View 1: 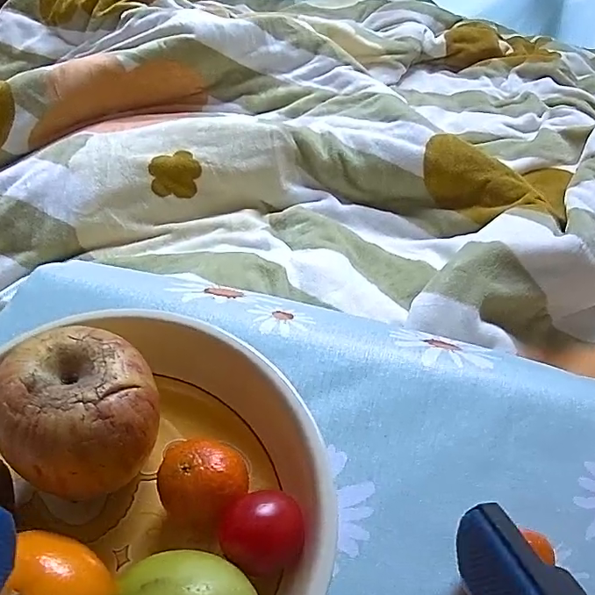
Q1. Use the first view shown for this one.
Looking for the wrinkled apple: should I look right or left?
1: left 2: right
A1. 1: left

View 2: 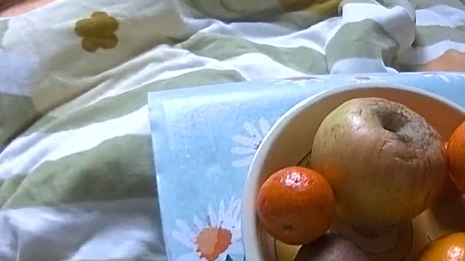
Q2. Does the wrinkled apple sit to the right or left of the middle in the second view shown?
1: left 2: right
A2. 2: right

